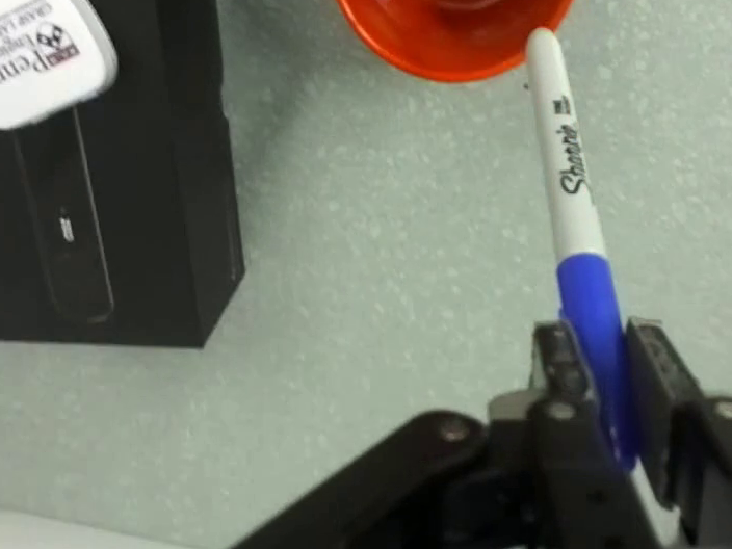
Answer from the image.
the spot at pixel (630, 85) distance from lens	0.35 m
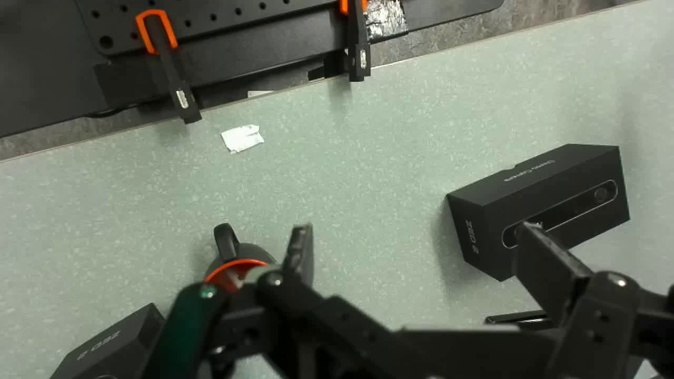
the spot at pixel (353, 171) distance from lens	0.46 m
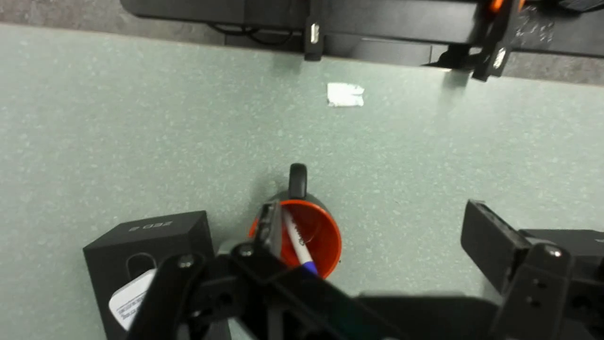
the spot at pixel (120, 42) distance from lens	0.37 m
